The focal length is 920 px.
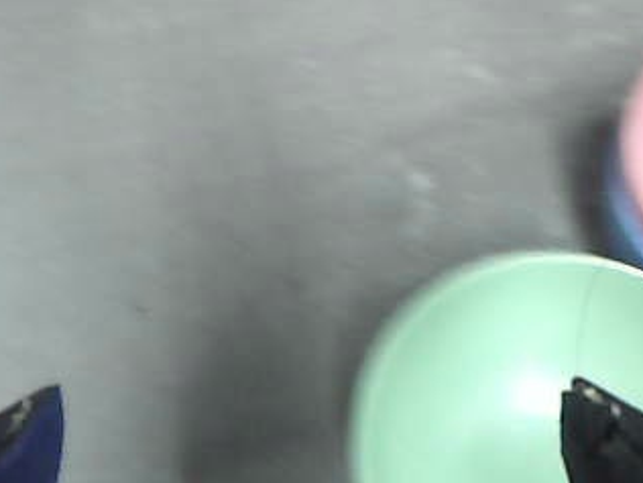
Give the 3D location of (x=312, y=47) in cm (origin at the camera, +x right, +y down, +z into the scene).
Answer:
(-0.5, -10.7, 50.8)

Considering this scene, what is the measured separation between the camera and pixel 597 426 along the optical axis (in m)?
0.118

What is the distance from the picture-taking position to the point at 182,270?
0.445 metres

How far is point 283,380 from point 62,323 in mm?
109

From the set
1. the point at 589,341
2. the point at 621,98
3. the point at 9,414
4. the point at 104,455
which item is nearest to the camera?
the point at 9,414

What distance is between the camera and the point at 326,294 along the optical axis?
43.5cm

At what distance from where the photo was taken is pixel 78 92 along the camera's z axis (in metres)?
0.500

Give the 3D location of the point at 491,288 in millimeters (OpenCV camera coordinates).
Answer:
(66, 18, 361)

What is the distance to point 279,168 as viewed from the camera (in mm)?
471

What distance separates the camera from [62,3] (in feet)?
1.744

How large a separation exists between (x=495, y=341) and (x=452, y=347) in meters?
0.020

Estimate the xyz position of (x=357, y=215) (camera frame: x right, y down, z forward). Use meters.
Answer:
(0.018, -0.013, 0.455)

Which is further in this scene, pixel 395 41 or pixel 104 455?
pixel 395 41

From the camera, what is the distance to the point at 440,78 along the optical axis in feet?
1.622

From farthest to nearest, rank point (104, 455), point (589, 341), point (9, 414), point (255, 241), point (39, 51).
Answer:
point (39, 51) > point (255, 241) > point (104, 455) > point (589, 341) > point (9, 414)

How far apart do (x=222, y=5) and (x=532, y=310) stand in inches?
10.45

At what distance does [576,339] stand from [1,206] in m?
0.286

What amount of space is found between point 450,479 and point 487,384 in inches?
1.66

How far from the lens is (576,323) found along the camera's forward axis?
37.1 cm

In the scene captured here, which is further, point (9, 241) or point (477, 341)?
point (9, 241)

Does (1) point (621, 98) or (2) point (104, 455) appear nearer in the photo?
(2) point (104, 455)

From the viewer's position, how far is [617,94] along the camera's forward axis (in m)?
0.485

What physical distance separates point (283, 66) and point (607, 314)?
229 millimetres
